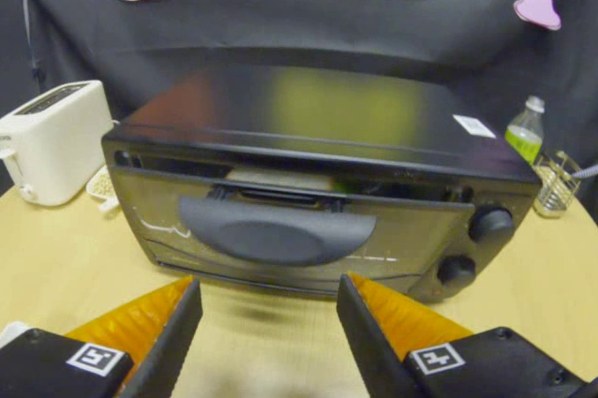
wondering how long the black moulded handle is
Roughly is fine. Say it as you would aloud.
One hundred thirteen millimetres.
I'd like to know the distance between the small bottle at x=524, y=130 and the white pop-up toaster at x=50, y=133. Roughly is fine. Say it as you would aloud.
Six hundred seventy-nine millimetres.
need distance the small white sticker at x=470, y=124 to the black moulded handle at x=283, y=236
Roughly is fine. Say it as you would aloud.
Two hundred seven millimetres.
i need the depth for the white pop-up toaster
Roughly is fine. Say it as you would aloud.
Three hundred forty-eight millimetres.
